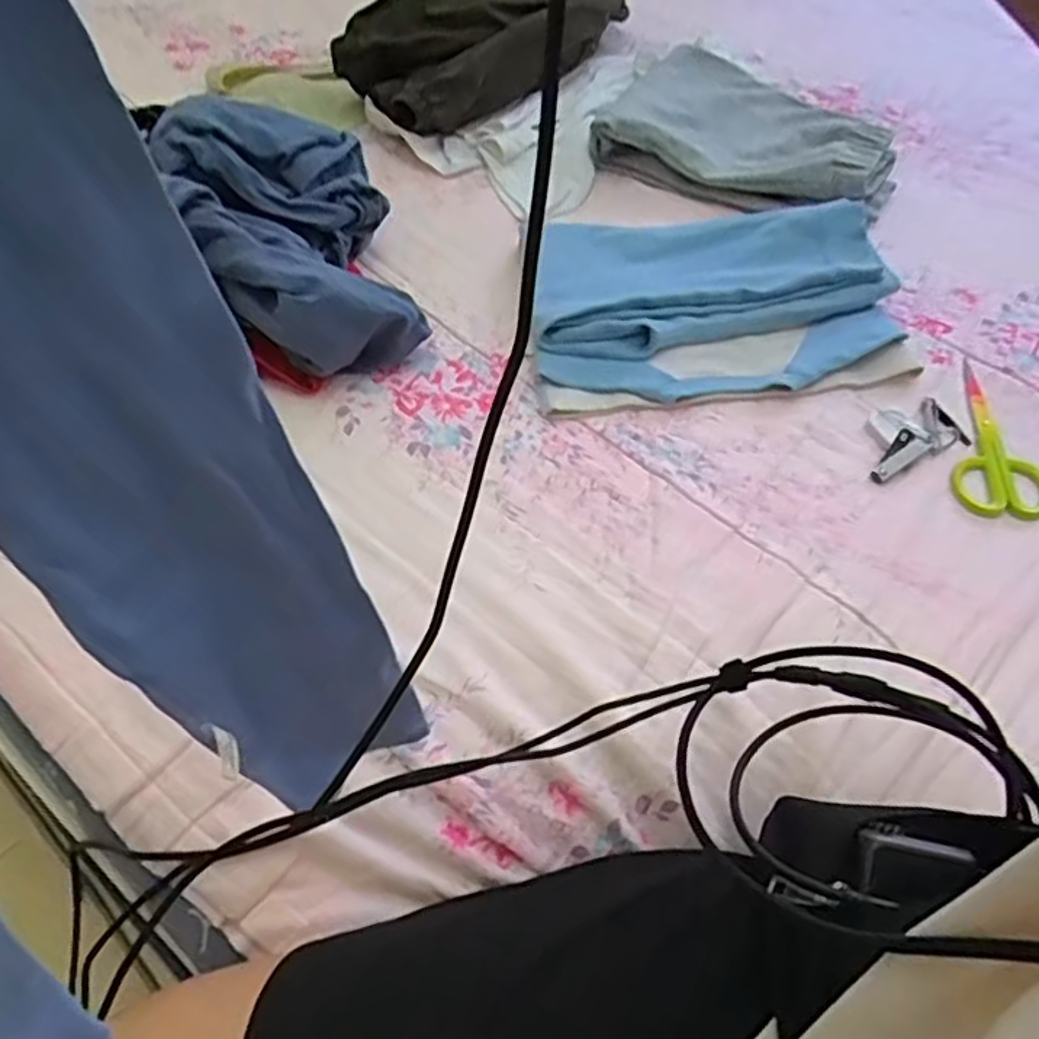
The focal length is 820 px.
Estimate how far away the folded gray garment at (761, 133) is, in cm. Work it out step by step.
Endpoints: (602, 107), (887, 201)
True size: about 32.0 cm
Apparent size = sqrt((887 - 602)^2 + (201 - 107)^2) = 300 px
Depth = focal length * true size / apparent size = 820 * 32.0 / 300 = 87.5 cm
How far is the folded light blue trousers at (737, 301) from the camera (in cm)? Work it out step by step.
Endpoints: (533, 315), (899, 284)
True size: about 32.8 cm
Apparent size = sqrt((899 - 533)^2 + (315 - 284)^2) = 367 px
Depth = focal length * true size / apparent size = 820 * 32.8 / 367 = 73.3 cm
